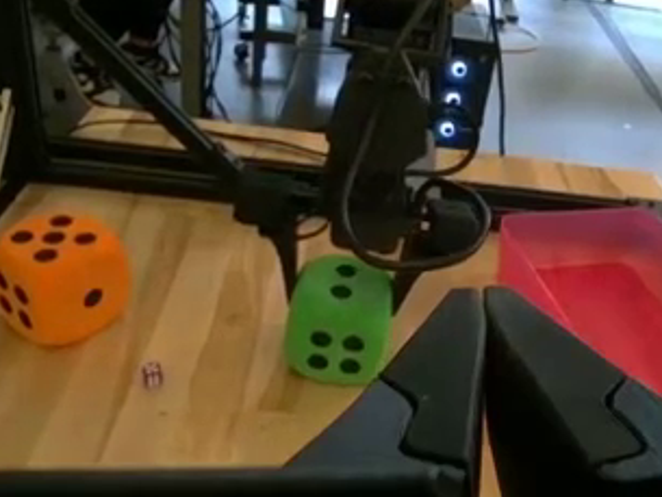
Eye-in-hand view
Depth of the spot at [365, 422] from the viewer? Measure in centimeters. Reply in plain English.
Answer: The distance between the lens and the spot at [365, 422] is 6.6 centimeters.
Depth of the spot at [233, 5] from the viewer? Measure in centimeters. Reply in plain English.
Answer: The distance between the lens and the spot at [233, 5] is 319.1 centimeters.
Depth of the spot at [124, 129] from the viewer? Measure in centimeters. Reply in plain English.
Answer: The distance between the lens and the spot at [124, 129] is 89.6 centimeters.
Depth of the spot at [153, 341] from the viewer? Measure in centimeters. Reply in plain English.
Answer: The distance between the lens and the spot at [153, 341] is 62.0 centimeters.
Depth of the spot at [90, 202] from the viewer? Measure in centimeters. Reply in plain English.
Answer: The distance between the lens and the spot at [90, 202] is 77.4 centimeters.
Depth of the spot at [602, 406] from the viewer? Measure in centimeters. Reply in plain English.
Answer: The distance between the lens and the spot at [602, 406] is 6.6 centimeters.
